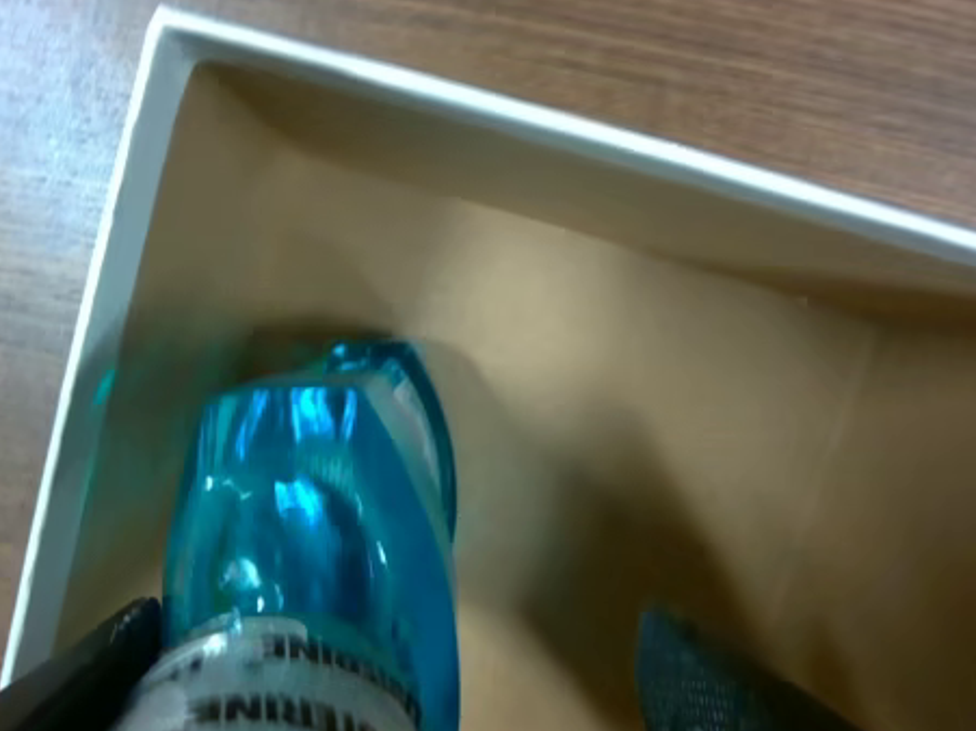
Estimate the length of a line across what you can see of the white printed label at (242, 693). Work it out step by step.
Physical size ≈ 3.0 cm
Edges: (135, 693), (410, 693)
Apparent size = 410 − 135 = 275 px
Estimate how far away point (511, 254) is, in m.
0.211
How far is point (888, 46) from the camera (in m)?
0.201
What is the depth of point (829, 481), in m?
0.215
